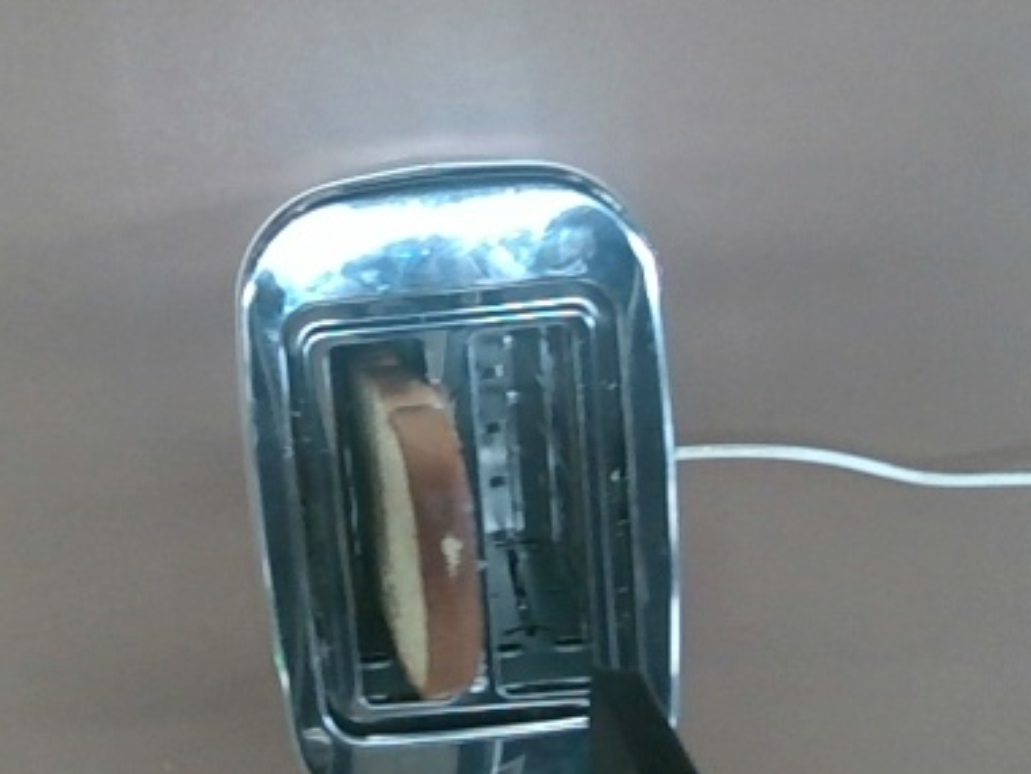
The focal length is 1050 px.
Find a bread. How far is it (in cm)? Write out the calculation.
Position in the image: (423, 502)
Endpoints: (402, 367), (447, 697)
Size in pixels = √((447 - 402)² + (697 - 367)²) = 333 px
True size ≈ 11.3 cm
Distance from the camera = focal length · true size / size in pixels = 1050 · 11.3 / 333 = 35.6 cm
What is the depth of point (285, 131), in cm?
54.5
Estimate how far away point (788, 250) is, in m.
0.55
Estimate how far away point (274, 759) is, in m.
0.59
